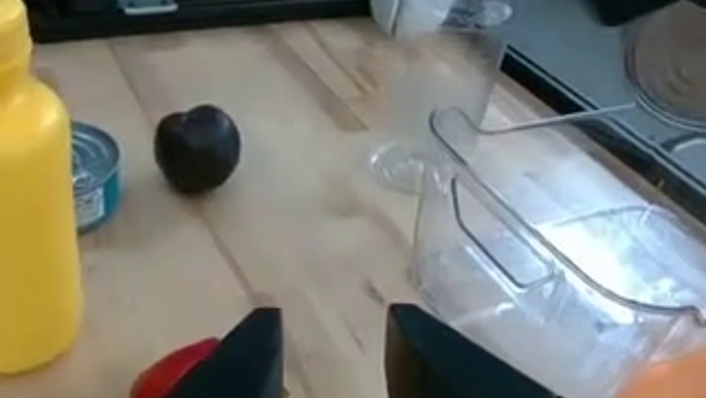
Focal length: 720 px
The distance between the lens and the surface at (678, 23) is 33.4 cm.
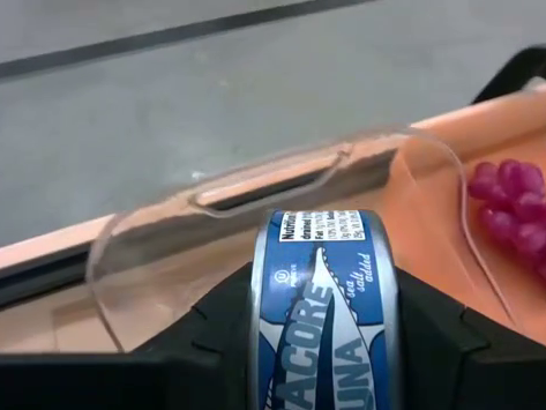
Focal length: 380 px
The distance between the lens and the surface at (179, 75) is 140.7 cm.
